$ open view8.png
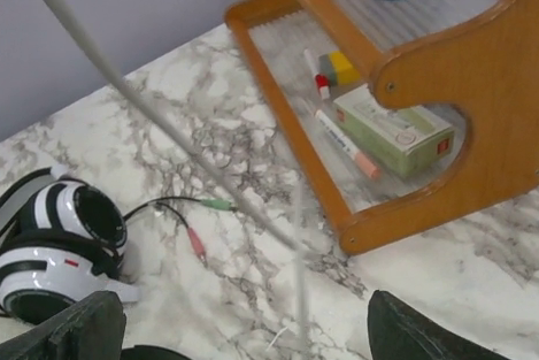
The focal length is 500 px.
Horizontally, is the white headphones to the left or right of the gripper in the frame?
left
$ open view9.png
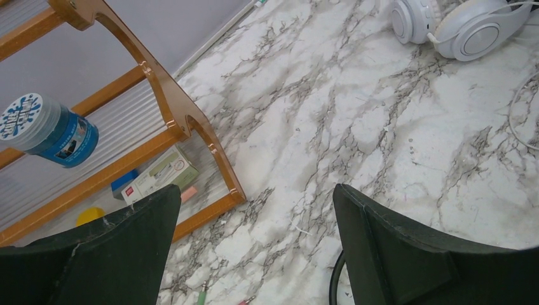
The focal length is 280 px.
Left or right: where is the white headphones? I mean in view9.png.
right
